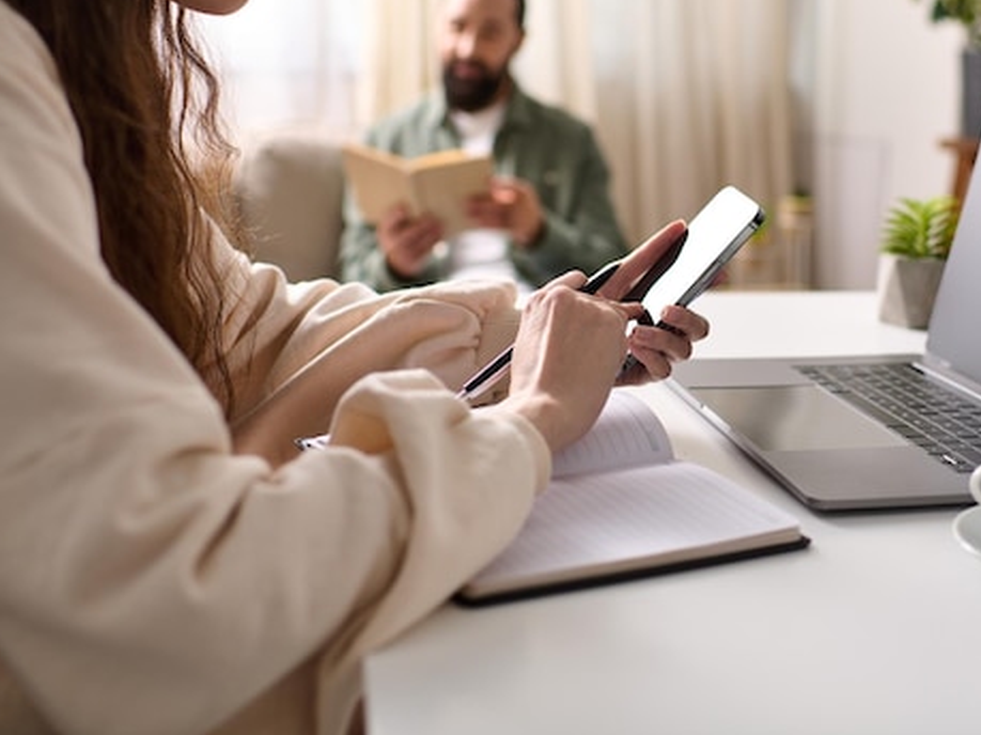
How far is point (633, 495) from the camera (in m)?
0.746
